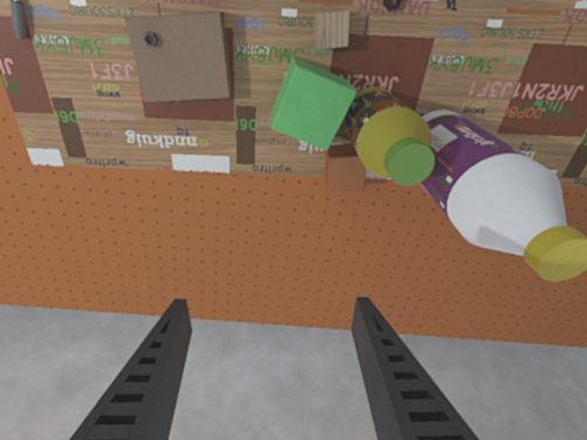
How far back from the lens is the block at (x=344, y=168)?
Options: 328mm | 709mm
328mm
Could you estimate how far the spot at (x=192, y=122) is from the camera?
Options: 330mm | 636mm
330mm
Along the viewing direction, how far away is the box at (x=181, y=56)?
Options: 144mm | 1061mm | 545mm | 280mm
280mm
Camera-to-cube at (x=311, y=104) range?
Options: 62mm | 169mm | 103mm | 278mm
278mm
